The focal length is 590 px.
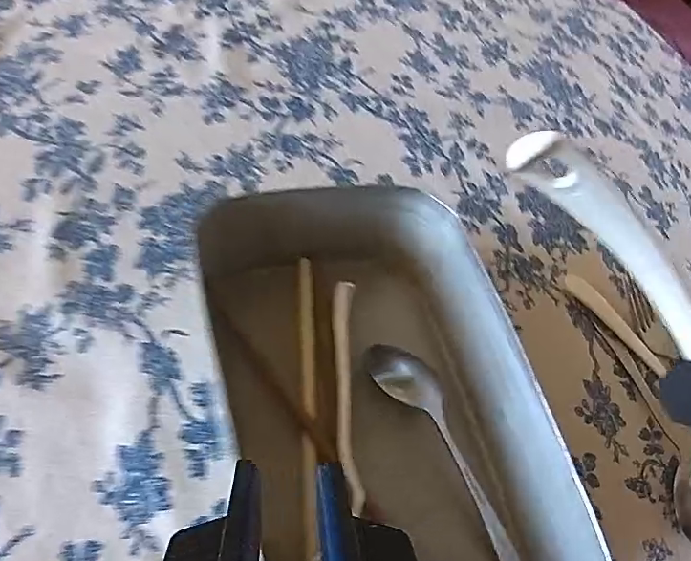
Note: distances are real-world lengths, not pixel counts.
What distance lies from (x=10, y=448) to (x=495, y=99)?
421 millimetres

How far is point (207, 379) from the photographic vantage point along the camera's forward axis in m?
0.25

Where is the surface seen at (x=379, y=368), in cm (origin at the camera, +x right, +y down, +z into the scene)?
(1.6, 4.1, 27.3)

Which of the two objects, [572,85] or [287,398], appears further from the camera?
[572,85]

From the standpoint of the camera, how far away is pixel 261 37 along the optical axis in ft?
1.46

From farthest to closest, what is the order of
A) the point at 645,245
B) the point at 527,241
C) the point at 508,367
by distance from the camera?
1. the point at 527,241
2. the point at 508,367
3. the point at 645,245

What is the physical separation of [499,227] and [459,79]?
0.556 ft

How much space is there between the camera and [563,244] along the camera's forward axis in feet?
1.19

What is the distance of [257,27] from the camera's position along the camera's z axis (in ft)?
1.49

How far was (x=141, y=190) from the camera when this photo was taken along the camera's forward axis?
1.038 feet

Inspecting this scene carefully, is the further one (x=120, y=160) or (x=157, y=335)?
(x=120, y=160)

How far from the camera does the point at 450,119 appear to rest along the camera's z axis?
0.42 metres

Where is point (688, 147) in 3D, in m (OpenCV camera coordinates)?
(0.344, -0.138, 0.507)

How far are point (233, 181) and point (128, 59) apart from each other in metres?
0.15

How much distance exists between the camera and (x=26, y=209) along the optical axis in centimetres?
29.1

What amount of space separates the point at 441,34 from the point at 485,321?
1.173 ft

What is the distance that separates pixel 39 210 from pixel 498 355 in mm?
249

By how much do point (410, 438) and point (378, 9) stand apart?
1.389ft

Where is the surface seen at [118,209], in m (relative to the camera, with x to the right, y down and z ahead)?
(-0.123, -0.040, 0.304)

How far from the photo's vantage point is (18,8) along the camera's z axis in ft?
1.40

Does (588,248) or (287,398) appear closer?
(287,398)

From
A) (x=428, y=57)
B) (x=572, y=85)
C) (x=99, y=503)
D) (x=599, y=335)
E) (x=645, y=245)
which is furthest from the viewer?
(x=572, y=85)

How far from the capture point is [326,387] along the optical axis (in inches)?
10.31
